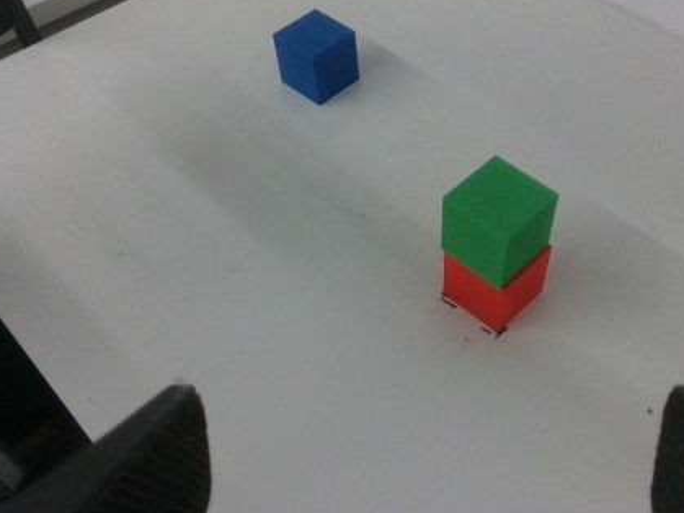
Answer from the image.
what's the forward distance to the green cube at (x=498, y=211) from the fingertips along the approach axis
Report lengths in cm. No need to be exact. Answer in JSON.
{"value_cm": 31}
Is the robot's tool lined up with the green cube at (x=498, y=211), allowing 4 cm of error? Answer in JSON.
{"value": false}
